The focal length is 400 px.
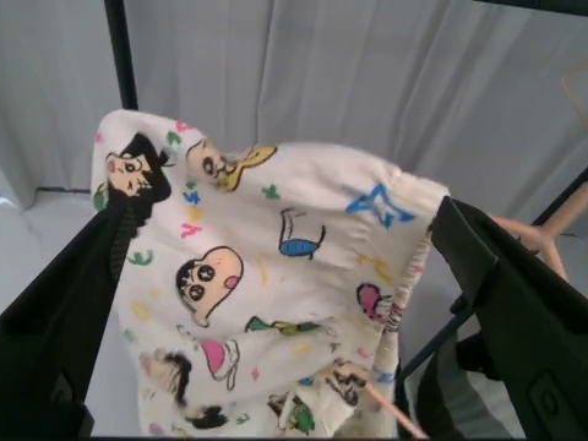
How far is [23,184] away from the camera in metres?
1.414

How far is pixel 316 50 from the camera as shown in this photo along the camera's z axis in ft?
4.067

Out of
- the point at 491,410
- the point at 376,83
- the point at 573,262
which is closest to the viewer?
the point at 491,410

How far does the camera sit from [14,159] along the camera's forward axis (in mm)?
1337

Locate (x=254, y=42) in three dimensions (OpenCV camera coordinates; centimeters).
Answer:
(-12.1, -53.5, 119.0)

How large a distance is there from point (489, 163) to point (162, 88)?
3.947 ft

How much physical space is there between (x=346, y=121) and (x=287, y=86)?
258 millimetres

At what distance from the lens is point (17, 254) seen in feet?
4.333

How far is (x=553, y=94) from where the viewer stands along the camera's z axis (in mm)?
1355

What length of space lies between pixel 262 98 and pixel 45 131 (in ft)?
2.612

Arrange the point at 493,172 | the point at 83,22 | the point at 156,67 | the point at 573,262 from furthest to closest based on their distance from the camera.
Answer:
1. the point at 573,262
2. the point at 493,172
3. the point at 156,67
4. the point at 83,22

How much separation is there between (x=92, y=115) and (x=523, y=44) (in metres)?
1.354

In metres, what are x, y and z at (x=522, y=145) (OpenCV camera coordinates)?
(0.809, -0.268, 1.504)

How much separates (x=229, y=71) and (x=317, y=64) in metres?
0.280

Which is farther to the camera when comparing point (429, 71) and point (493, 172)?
point (493, 172)

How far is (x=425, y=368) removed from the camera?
4.141 ft

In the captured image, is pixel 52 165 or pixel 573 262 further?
pixel 573 262

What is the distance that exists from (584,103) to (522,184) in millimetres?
352

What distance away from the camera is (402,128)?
1413 mm

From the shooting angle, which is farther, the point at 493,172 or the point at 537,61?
the point at 493,172

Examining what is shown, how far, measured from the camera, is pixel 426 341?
4.655 ft

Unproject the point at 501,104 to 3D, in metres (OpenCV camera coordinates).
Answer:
(0.664, -0.373, 1.354)

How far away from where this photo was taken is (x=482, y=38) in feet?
3.806
